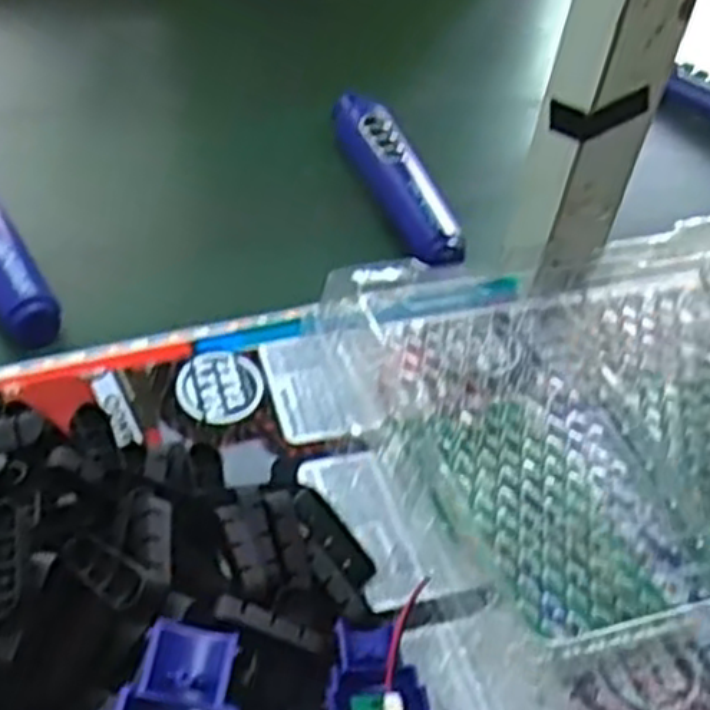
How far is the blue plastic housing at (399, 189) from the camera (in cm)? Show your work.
Opposite edges: (343, 93), (451, 263)
Real span ≈ 13.0 cm
Apparent span = √((451 - 343)² + (263 - 93)²) = 201 px
Focal length ≈ 1020 px
Depth = focal length · real span / apparent span = 1020 · 13.0 / 201 = 66.0 cm
